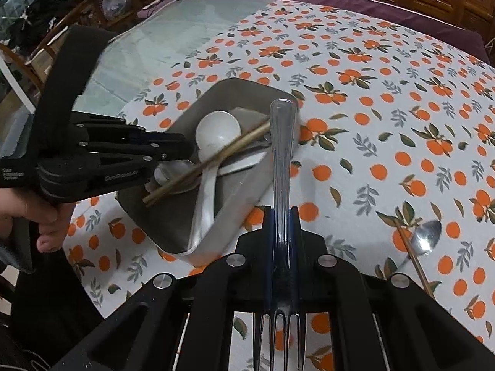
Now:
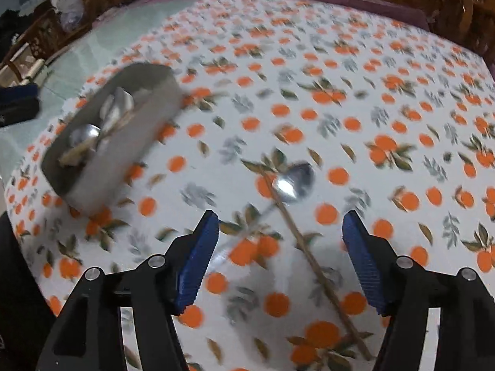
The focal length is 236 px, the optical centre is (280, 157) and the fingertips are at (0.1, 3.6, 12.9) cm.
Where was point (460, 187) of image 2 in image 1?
out of view
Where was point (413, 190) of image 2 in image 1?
out of view
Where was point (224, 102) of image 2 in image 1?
[345, 141]
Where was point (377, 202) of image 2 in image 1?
[477, 252]
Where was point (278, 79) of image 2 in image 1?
[393, 121]
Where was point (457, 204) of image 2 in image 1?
out of view
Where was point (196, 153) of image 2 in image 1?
[328, 200]
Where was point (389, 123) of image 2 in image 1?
[484, 177]
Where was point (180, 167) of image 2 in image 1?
[312, 215]
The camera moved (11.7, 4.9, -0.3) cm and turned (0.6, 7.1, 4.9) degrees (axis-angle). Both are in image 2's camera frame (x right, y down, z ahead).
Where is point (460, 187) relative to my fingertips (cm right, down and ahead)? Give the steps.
Match in image 1: out of view, so can't triangulate
Estimated depth ~ 21.0 cm
Right of the camera ~ 20.6 cm
Down from the camera ~ 3.5 cm
Offset = (right, down, depth) - fingertips = (20.6, 3.5, 21.0) - (0.1, 3.6, 12.9) = (20.5, -0.1, 8.1) cm
Between the fingers? no
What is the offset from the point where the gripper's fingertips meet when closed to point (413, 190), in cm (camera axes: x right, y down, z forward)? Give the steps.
Match in image 1: out of view, so can't triangulate
Estimated depth ~ 21.3 cm
Right of the camera ~ 13.7 cm
Down from the camera ~ 3.5 cm
Offset = (right, down, depth) - fingertips = (13.7, 3.5, 21.3) - (0.1, 3.6, 12.9) = (13.6, -0.1, 8.4) cm
Between the fingers? no
